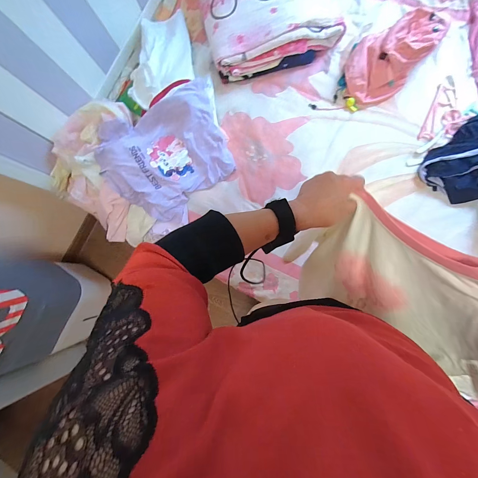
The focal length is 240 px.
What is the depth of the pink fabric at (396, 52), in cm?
86.5
